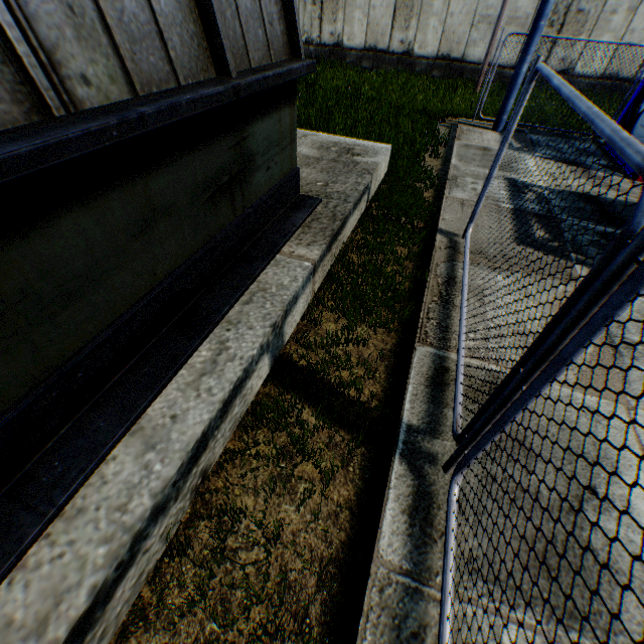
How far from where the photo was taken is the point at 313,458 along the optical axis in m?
2.59

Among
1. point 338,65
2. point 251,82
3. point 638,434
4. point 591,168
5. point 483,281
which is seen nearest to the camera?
point 251,82

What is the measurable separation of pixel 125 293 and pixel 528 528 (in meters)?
3.23

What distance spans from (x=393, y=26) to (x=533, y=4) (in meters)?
5.94

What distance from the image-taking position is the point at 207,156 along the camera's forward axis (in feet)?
8.52

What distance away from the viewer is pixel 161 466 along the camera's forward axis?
1914 millimetres

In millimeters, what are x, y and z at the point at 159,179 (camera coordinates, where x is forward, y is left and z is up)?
(2201, 1111, 973)

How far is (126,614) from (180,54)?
141 inches

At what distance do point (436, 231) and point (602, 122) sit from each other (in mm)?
3843

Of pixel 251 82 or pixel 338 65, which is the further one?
pixel 338 65

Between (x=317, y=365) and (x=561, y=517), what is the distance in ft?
7.26

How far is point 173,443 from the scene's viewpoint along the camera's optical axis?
2014mm

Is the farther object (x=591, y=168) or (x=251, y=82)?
(x=591, y=168)

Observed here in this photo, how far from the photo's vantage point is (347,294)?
4.11m

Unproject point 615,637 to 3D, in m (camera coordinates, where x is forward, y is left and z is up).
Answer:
(1.88, -1.71, -1.84)

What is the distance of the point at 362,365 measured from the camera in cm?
334

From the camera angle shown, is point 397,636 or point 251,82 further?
point 251,82

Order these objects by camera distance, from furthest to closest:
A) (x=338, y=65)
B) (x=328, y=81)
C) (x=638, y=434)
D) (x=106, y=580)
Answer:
(x=338, y=65), (x=328, y=81), (x=638, y=434), (x=106, y=580)

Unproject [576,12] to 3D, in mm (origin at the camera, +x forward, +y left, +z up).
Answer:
(13547, -10689, 13018)

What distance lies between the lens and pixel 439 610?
6.28 feet

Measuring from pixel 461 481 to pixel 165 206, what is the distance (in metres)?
2.85

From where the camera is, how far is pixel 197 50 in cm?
229

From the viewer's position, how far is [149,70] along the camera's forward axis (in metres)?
1.97
